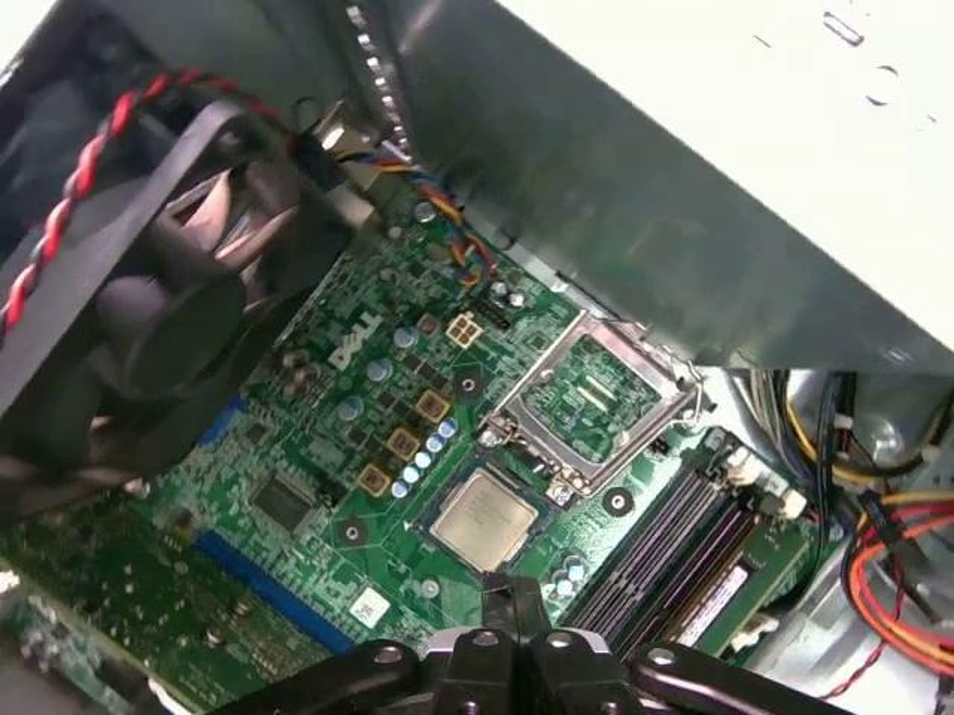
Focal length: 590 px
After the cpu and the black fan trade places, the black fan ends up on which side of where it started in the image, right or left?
right
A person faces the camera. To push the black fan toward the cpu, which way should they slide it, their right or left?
left
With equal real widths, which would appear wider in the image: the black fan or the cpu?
the black fan
